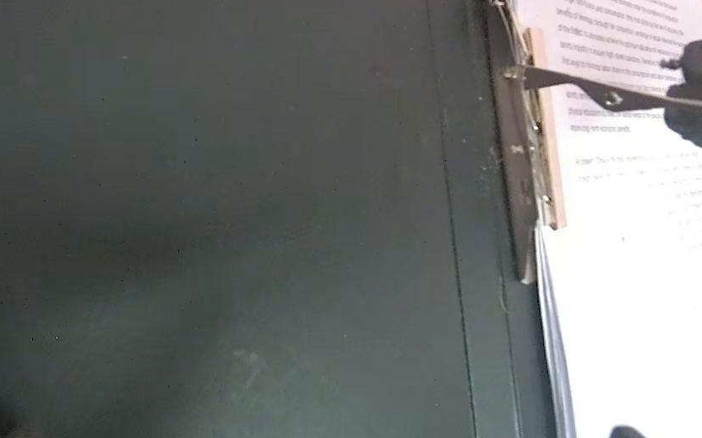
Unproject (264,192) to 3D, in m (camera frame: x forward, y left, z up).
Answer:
(0.134, 0.021, 0.007)

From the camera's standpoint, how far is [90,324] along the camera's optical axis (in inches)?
4.22

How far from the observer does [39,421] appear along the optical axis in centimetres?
10.1

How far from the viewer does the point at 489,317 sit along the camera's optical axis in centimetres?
19.1

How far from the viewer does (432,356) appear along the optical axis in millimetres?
171

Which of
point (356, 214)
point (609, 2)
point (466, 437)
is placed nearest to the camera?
point (356, 214)

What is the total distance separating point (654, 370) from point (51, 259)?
25.7cm

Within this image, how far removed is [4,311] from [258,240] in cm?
5.3

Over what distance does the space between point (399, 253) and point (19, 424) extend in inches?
3.87

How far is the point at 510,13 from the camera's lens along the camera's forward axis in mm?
200

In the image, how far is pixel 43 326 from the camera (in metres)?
0.101

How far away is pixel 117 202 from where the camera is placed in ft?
0.362

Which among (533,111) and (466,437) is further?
(533,111)

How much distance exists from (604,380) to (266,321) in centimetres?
15.9

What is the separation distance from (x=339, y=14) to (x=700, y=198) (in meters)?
0.269

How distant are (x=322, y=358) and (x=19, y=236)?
7.4 cm

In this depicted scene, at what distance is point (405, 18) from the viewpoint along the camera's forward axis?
0.170 metres

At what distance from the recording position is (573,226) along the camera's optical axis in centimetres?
22.5

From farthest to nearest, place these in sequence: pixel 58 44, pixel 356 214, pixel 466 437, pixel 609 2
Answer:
pixel 609 2 → pixel 466 437 → pixel 356 214 → pixel 58 44

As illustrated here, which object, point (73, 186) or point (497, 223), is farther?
point (497, 223)

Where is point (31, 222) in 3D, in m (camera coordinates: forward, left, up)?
(0.100, 0.058, 0.000)

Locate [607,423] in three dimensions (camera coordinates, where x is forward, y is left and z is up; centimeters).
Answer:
(23.4, -9.6, -7.0)

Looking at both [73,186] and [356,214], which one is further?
[356,214]
